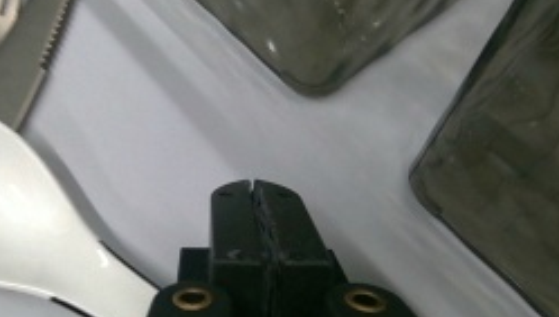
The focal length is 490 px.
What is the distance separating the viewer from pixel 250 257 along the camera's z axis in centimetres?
7.5

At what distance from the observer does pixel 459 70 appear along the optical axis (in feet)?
0.533

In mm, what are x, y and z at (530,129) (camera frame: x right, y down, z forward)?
(45, -5, 97)

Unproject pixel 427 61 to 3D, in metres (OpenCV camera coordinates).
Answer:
(0.045, -0.030, 0.163)

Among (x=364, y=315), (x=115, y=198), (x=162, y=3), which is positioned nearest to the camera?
(x=364, y=315)

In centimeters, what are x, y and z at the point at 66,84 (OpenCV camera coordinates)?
(-7.0, -2.5, 15.4)

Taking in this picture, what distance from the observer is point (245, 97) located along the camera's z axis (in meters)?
0.154

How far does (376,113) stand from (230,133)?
0.144 ft

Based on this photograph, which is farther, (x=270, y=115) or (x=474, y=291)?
(x=270, y=115)

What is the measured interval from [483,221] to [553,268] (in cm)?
1.7

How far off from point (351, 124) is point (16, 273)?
4.02 inches

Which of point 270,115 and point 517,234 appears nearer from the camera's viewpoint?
point 517,234

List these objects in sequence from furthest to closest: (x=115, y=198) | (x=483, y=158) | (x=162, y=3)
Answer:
1. (x=162, y=3)
2. (x=115, y=198)
3. (x=483, y=158)

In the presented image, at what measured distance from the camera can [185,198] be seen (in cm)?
13.7

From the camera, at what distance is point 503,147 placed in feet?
0.344

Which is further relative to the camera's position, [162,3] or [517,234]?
[162,3]

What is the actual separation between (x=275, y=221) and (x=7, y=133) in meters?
0.088

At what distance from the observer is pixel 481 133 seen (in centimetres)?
10.8

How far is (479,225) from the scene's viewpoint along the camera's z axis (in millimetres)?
126

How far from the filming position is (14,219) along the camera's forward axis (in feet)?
0.403

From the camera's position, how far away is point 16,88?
0.484ft

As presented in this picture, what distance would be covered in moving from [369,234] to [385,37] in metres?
0.059

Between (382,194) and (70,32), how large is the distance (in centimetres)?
11.7
